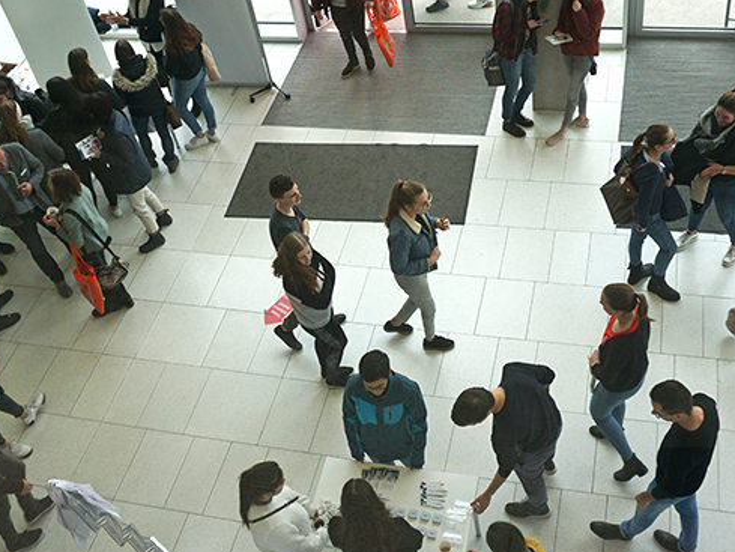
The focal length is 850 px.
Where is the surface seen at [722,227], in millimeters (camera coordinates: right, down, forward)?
(2694, -368, 6427)

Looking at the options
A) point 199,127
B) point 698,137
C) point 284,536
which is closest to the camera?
point 284,536

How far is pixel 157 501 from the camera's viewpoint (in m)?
5.36

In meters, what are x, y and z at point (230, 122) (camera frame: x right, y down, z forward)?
(-1.39, -1.56, 8.51)

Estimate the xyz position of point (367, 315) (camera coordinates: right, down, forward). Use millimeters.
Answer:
(-1, 287, 6304)

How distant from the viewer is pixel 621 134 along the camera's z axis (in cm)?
742

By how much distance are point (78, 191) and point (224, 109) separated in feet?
9.77

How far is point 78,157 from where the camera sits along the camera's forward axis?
7022 mm

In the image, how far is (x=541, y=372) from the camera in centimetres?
416

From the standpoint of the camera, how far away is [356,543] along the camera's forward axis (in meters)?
3.69

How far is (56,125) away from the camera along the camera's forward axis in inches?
271

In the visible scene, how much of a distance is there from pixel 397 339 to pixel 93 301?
91.0 inches

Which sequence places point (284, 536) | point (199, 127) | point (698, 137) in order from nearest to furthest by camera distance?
point (284, 536) < point (698, 137) < point (199, 127)

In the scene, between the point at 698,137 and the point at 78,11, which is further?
the point at 78,11

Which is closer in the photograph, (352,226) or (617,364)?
(617,364)

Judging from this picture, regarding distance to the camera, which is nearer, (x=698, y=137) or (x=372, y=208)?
(x=698, y=137)

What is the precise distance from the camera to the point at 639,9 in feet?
27.5

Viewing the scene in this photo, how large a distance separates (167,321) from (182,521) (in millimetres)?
1816

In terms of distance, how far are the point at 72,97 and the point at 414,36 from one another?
404cm

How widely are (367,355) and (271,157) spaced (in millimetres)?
4370

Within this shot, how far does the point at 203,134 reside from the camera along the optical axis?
8301mm

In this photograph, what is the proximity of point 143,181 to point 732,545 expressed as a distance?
4.95 m

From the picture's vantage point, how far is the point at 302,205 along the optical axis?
7.36 metres
